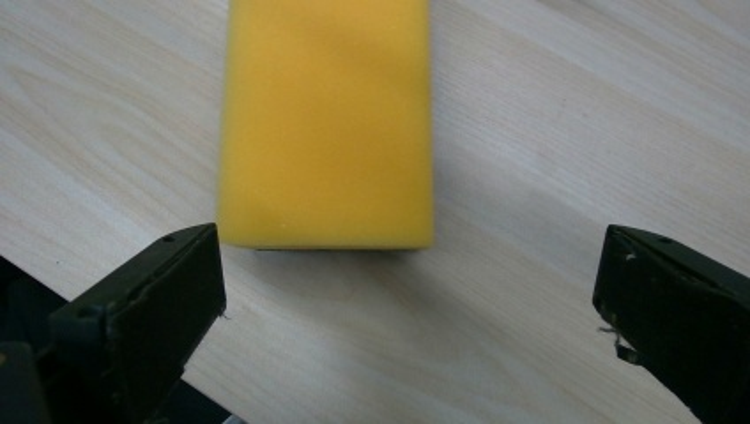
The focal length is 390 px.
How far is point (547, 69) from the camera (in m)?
0.16
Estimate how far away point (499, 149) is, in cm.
15.7
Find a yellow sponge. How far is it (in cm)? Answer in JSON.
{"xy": [326, 177], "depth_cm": 11.7}
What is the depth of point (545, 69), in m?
0.16
